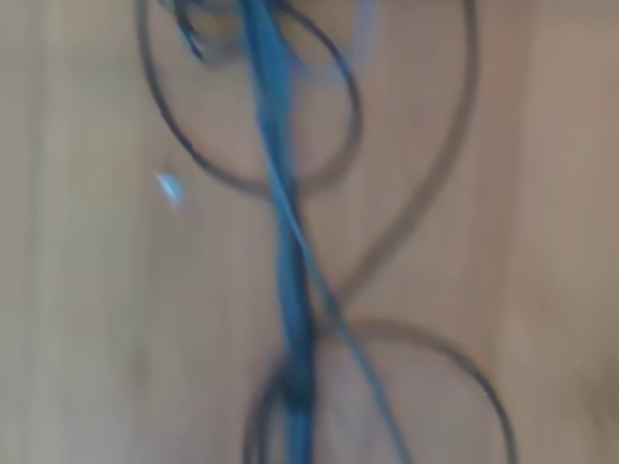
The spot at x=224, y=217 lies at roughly 18.4in from the camera.
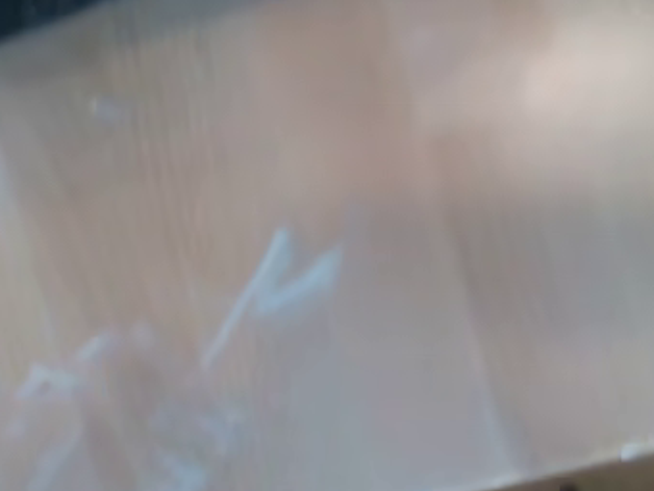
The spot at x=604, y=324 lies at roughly 14.0in from the camera.
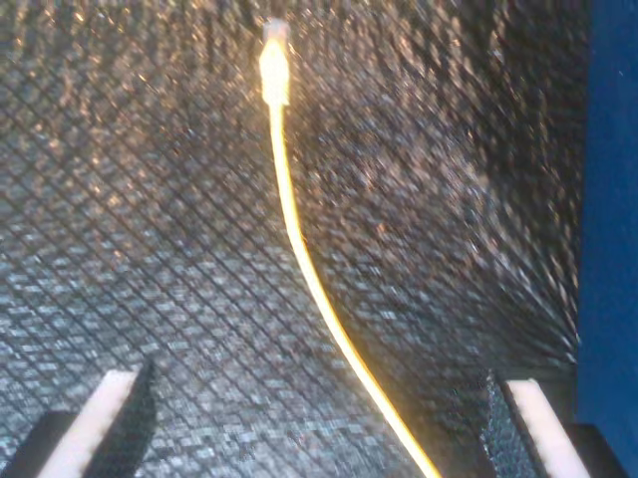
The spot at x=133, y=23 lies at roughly 11.0in from the camera.
